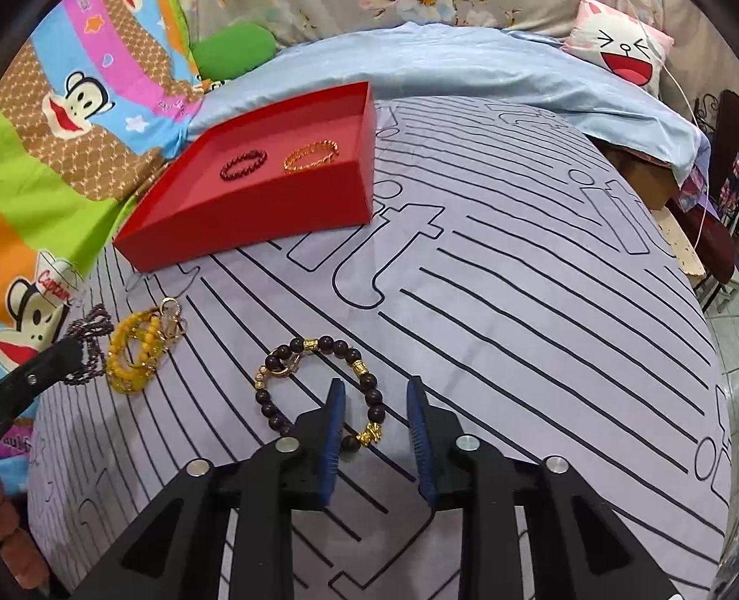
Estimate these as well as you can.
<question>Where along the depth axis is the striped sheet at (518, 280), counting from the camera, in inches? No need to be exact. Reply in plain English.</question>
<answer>The range from the camera to the striped sheet at (518, 280) is 6 inches.</answer>
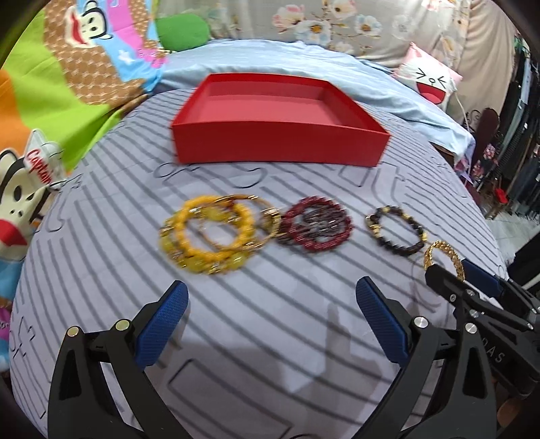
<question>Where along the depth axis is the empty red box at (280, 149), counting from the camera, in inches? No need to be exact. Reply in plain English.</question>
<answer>The range from the camera to the empty red box at (280, 149) is 8 inches.</answer>
